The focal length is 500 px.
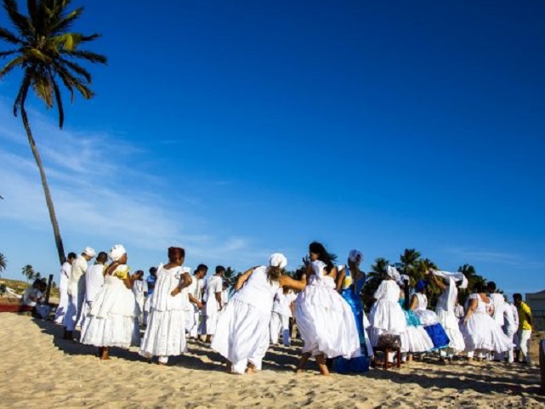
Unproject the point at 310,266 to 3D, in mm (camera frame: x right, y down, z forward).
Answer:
(616, 1000, 8105)

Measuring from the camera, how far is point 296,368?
8.74 m

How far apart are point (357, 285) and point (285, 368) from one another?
6.44 ft

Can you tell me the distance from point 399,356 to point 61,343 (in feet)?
23.2

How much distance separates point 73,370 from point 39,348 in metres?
2.81

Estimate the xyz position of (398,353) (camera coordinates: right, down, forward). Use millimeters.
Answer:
(2404, 2843, 9609)

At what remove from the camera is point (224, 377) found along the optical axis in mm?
7264

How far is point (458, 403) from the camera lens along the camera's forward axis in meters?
5.59

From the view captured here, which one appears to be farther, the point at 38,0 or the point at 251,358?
the point at 38,0

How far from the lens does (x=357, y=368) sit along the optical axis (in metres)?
8.68

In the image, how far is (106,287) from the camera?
29.8 ft

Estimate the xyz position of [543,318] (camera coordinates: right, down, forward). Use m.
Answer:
(26.62, 11.19, 49.33)

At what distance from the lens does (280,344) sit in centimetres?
1474

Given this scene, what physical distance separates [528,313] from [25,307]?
16.8 meters

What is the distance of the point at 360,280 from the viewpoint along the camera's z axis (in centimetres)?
924

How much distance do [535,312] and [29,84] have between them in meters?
64.3

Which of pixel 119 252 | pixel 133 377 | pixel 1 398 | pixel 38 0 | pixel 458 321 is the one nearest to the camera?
pixel 1 398

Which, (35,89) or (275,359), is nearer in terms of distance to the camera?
(275,359)

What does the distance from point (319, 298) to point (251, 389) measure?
6.89ft

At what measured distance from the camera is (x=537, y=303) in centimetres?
6695

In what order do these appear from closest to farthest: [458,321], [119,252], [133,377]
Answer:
1. [133,377]
2. [119,252]
3. [458,321]

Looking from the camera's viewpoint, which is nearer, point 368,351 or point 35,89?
point 368,351

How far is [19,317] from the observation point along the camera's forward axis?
16.4 metres
